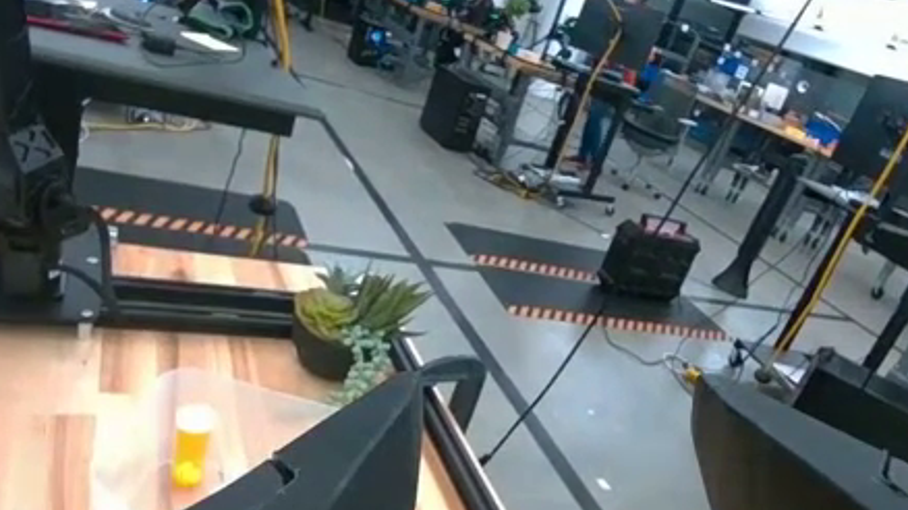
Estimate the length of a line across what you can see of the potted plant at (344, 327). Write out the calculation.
True size ≈ 12.0 cm
Edges: (318, 374), (375, 273)
Size in the image = √((375 − 318)² + (374 − 273)²) = 116 px
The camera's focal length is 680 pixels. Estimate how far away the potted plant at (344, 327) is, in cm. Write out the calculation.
Distance from the camera = focal length × true size / size in the image = 680 × 12.0 / 116 = 70.3 cm
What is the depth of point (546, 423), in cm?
238.9
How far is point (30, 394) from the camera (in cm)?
55.2
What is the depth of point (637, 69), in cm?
452.3
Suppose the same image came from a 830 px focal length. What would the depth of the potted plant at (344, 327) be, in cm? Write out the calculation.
Distance from the camera = focal length × true size / size in the image = 830 × 12.0 / 116 = 85.9 cm
